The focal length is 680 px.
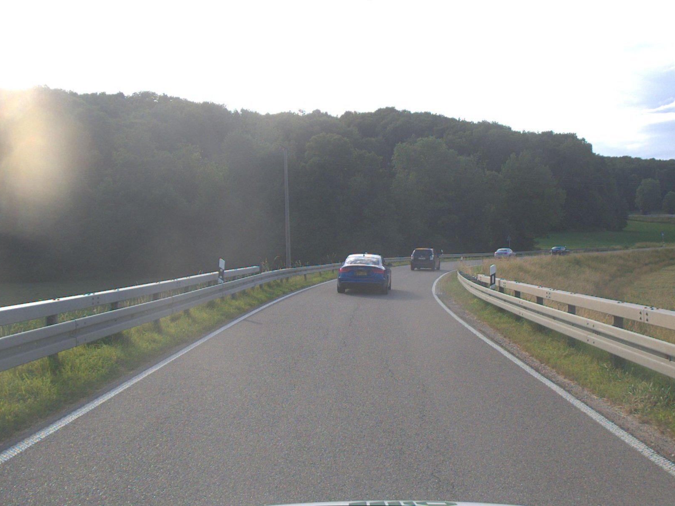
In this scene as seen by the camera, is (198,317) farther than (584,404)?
Yes

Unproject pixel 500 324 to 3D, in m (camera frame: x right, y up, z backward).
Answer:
(3.59, -1.50, -14.88)

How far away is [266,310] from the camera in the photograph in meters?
18.0

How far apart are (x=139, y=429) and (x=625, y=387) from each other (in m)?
5.25

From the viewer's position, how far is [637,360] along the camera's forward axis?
7173 millimetres

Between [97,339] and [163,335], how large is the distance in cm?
338

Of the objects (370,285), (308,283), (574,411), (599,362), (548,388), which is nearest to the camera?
(574,411)

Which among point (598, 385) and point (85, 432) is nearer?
point (85, 432)

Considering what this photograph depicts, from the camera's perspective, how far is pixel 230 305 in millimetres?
17188

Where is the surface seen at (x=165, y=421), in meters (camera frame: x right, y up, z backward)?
(-1.69, -1.57, -6.76)

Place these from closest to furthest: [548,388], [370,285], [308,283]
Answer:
1. [548,388]
2. [370,285]
3. [308,283]

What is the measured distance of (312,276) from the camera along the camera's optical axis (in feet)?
111

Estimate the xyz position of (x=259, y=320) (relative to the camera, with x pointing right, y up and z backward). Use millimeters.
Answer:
(-1754, -1461, -15475)

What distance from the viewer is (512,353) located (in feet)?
36.6

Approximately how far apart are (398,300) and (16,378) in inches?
647

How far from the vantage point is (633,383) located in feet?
25.8

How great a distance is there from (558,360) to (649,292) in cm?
6592

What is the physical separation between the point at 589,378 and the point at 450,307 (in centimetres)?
1178

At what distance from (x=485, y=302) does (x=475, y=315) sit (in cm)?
81

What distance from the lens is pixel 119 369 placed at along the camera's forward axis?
910cm

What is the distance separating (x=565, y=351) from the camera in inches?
408

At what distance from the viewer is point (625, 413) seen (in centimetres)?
689

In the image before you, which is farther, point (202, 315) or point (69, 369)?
point (202, 315)
